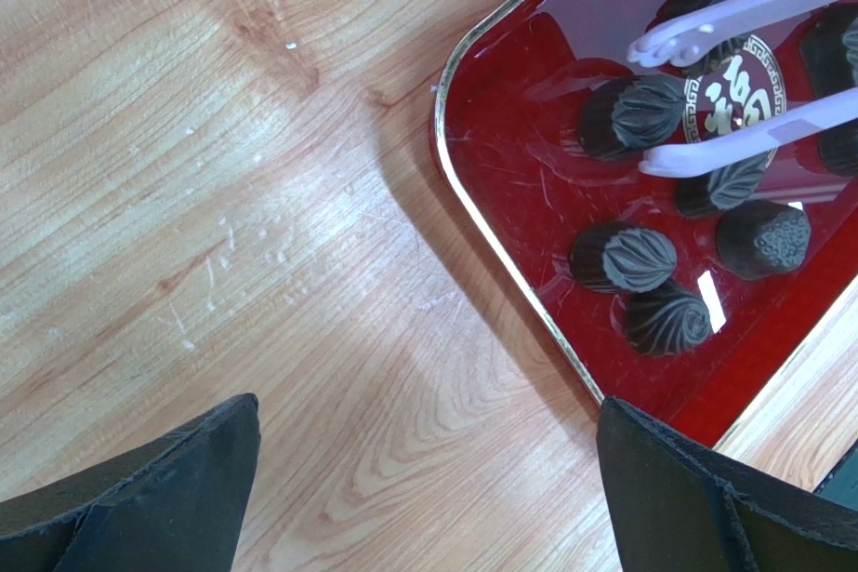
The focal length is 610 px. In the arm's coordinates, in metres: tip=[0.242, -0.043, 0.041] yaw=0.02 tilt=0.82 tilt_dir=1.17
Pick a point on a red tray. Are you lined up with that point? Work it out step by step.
Red tray: pixel (539, 54)
Where the gripper would land if lowered straight down: (378, 387)
Gap right in the image ≈ 0.052 m
Gap up in the image ≈ 0.102 m
Image right, in the arm's axes = (cos(yaw), sin(yaw)) = (cos(0.02), sin(0.02)) = (1.000, 0.020)
Image up, in the arm's axes = (-sin(yaw), cos(yaw)) = (-0.020, 1.000)
Move = gap right × image right + gap up × image up = 0.052 × (1.000, 0.020) + 0.102 × (-0.020, 1.000) = (0.050, 0.103) m
Target = tip + move = (0.242, -0.043) + (0.050, 0.103) = (0.292, 0.060) m
Length of the move = √(0.050² + 0.103²) = 0.114 m
Lined up (within 0.02 m)? 0.114 ≥ 0.02, so no
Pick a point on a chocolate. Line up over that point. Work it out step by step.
Chocolate: pixel (622, 259)
Where the gripper would land if lowered straight down: (378, 387)
Gap right in the image ≈ 0.077 m
Gap up in the image ≈ 0.039 m
Image right, in the arm's axes = (cos(yaw), sin(yaw)) = (cos(0.02), sin(0.02)) = (1.000, 0.020)
Image up, in the arm's axes = (-sin(yaw), cos(yaw)) = (-0.020, 1.000)
Move = gap right × image right + gap up × image up = 0.077 × (1.000, 0.020) + 0.039 × (-0.020, 1.000) = (0.076, 0.041) m
Target = tip + move = (0.242, -0.043) + (0.076, 0.041) = (0.318, -0.002) m
Length of the move = √(0.076² + 0.041²) = 0.086 m
Lined up before moving (within 0.02 m)? 0.086 ≥ 0.02, so no
